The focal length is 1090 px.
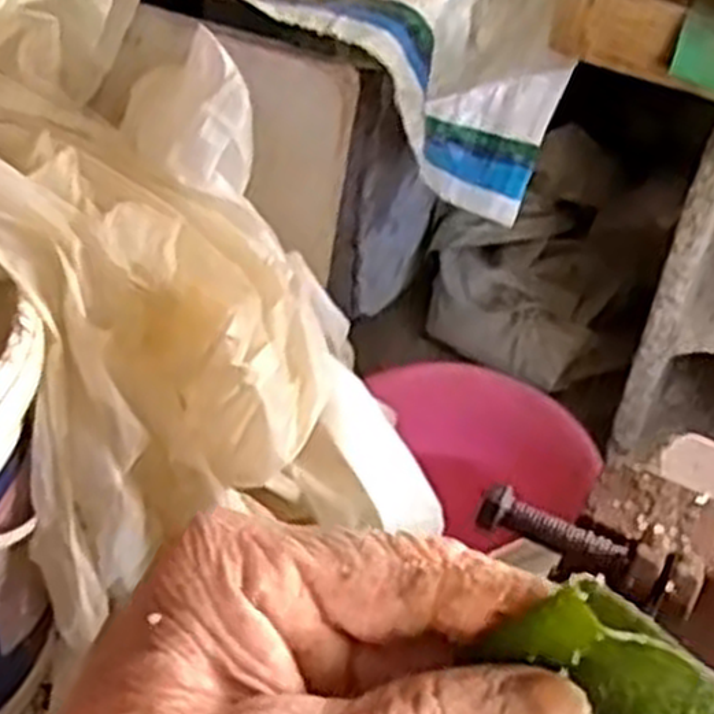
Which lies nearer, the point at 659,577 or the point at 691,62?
the point at 659,577

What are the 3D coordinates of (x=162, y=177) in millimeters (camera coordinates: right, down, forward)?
(-131, -121, 736)

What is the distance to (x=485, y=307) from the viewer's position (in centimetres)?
108.6

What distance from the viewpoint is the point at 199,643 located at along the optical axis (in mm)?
188

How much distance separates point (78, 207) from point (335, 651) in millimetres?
556

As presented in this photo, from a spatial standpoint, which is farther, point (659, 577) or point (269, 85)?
point (269, 85)

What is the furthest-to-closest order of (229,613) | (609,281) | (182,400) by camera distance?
(609,281), (182,400), (229,613)

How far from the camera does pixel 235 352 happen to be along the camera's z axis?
63.7 centimetres

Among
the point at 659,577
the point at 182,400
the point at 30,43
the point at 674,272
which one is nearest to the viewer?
the point at 659,577

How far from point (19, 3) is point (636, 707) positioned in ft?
2.13

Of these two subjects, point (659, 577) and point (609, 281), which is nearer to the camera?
point (659, 577)

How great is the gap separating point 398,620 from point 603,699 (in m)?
0.04

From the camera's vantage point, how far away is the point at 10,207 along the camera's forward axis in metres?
0.67

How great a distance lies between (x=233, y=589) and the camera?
0.19m

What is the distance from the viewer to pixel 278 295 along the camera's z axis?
0.69 m

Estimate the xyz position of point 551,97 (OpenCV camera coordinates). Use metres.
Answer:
(0.156, -0.207, 0.866)

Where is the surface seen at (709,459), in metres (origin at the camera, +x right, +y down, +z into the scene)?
(0.169, 0.049, 0.524)

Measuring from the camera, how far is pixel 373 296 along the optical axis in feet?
3.68

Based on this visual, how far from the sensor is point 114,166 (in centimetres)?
76.1

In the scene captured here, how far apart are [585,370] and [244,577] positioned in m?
0.90

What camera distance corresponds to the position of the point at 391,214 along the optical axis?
107.0 cm

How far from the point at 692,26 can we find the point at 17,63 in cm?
47.4

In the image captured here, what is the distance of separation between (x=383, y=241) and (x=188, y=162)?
0.38 metres
